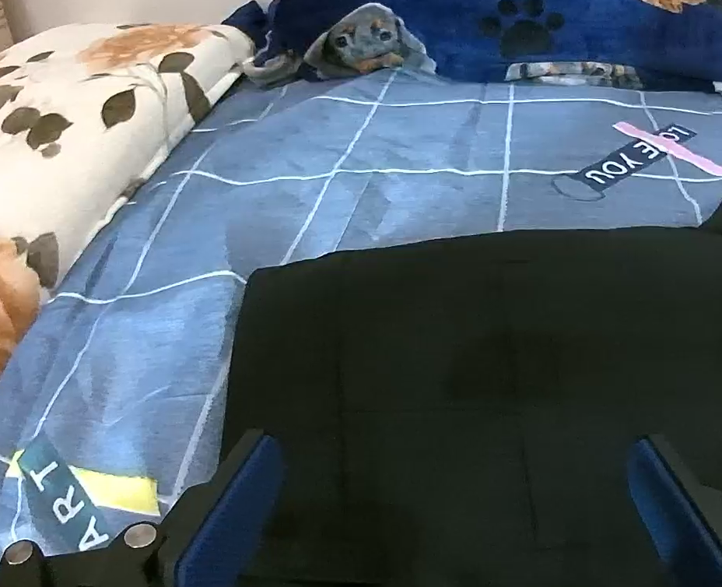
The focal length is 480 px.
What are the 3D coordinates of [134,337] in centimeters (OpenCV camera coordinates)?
(-13.3, 2.4, 25.4)

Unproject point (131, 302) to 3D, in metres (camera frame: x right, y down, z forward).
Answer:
(-0.147, 0.005, 0.280)

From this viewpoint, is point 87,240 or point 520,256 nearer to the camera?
point 520,256

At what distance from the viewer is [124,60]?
1.499 ft

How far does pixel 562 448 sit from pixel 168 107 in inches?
18.58

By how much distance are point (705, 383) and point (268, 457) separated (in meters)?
0.160

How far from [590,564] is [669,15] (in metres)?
0.473

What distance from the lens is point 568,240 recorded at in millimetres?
191

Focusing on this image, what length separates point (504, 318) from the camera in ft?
0.578

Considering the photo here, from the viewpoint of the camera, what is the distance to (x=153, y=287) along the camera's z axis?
28.4 centimetres

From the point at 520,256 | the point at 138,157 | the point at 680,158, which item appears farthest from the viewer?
the point at 138,157

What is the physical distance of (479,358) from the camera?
169mm

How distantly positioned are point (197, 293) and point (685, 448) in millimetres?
246

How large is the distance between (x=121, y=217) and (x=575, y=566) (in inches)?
15.06

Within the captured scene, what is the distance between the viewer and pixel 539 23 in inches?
14.66

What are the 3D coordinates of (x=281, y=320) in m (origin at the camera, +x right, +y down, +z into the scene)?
(-0.033, 0.011, 0.192)

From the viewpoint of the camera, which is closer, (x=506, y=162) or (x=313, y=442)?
(x=313, y=442)

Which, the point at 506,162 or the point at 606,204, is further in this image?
the point at 506,162

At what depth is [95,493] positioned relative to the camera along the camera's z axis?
0.194 metres

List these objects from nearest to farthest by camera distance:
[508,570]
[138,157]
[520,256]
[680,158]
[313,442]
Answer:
[508,570]
[313,442]
[520,256]
[680,158]
[138,157]

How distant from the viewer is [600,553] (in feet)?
0.397

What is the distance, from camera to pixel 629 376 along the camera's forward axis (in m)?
0.155

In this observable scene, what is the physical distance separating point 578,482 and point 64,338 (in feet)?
1.003
